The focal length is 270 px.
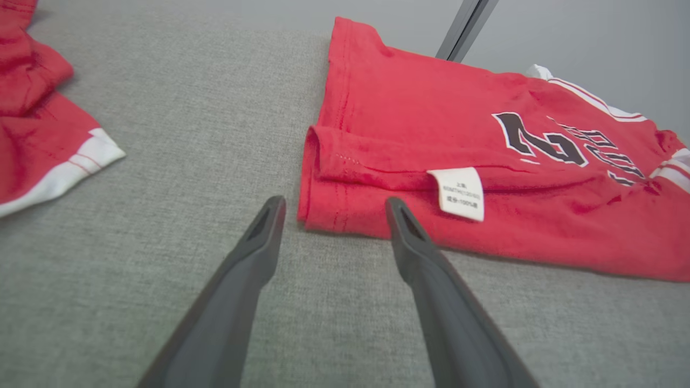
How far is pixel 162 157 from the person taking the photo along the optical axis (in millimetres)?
132

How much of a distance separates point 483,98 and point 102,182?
0.27m

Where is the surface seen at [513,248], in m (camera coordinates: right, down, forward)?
(0.087, 0.031, 0.132)

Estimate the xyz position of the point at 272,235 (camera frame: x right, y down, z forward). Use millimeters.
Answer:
(-23, 15, 85)

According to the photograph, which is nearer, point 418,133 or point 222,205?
point 222,205

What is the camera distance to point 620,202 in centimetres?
16.8

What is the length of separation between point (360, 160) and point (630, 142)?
305 mm

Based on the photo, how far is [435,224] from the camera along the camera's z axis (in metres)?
0.13

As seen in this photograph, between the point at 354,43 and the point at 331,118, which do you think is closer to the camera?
the point at 331,118

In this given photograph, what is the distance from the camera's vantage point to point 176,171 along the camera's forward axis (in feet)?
0.42

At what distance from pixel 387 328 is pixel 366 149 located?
0.279 feet

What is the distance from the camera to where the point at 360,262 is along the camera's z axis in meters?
0.12

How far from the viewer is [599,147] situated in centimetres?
22.7

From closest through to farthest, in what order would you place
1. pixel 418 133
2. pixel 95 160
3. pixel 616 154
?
1. pixel 95 160
2. pixel 418 133
3. pixel 616 154

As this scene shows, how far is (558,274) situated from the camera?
139 mm

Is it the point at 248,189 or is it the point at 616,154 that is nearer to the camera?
the point at 248,189

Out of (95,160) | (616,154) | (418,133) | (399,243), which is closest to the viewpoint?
(399,243)

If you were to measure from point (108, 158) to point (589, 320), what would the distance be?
250mm

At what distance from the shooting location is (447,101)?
0.21 meters

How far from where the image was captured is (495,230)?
0.431ft

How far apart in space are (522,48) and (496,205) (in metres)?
0.58

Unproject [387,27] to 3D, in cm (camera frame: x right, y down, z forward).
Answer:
(9.1, -32.7, 52.7)

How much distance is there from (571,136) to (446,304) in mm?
257
